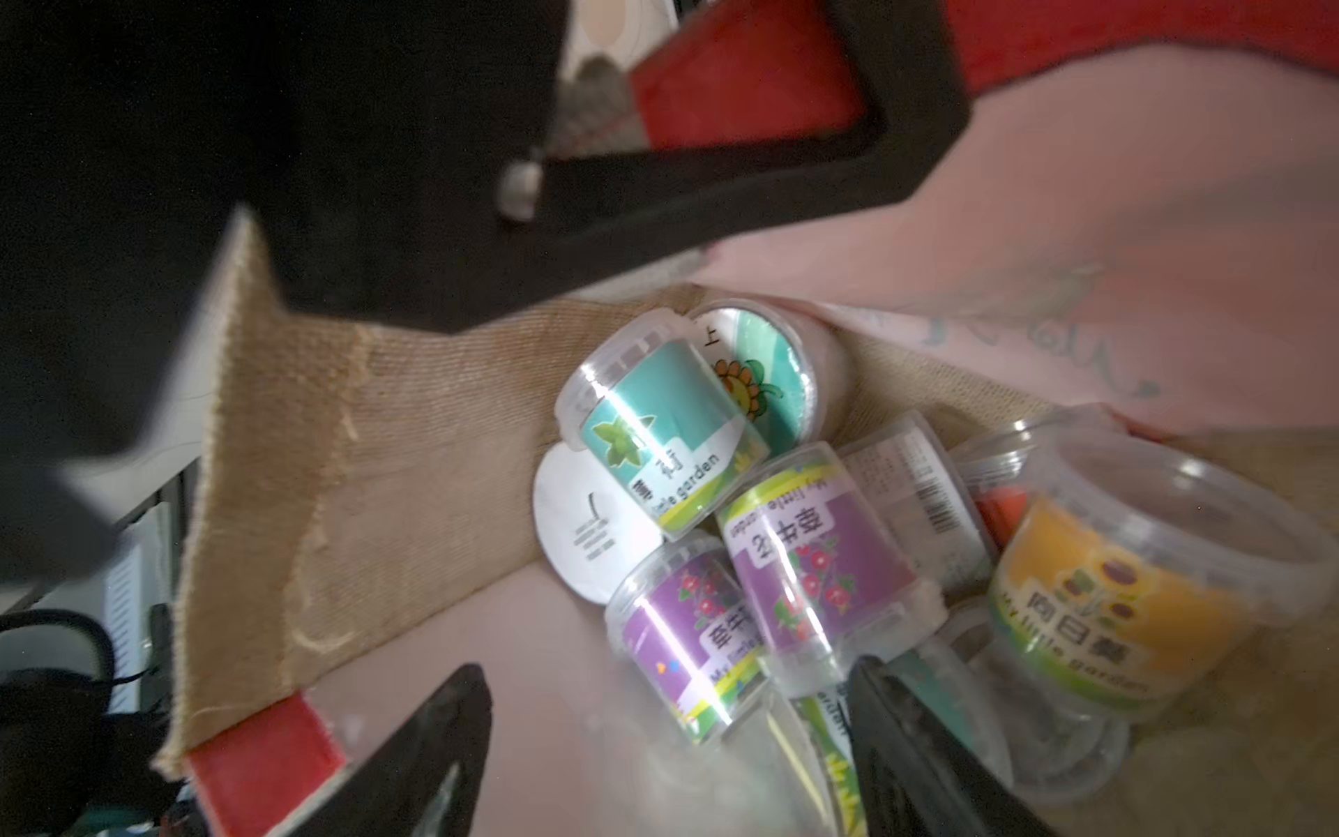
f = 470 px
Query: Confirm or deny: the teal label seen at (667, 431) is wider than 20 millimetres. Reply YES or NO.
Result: YES.
